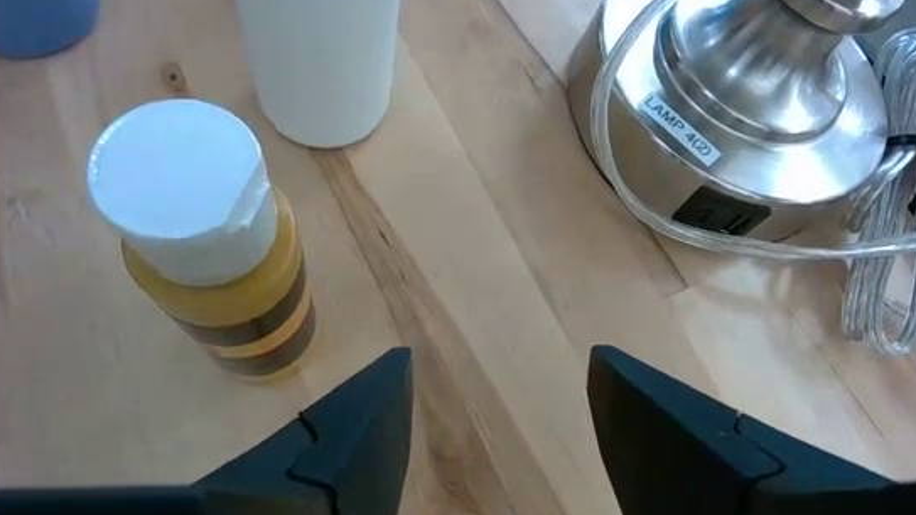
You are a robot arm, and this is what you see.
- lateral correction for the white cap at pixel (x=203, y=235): Left.
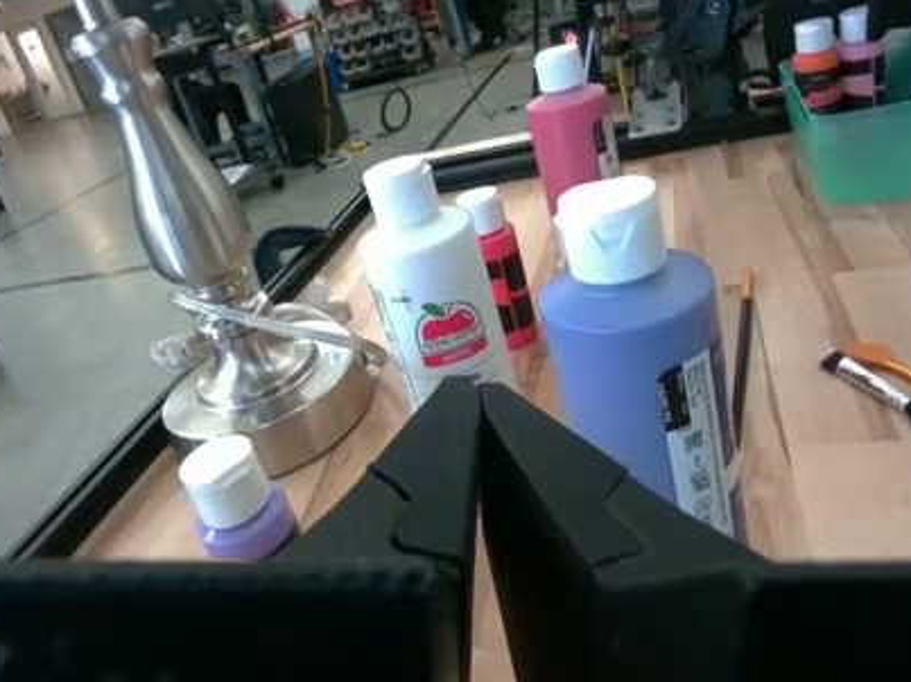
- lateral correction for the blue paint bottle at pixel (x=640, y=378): Right.
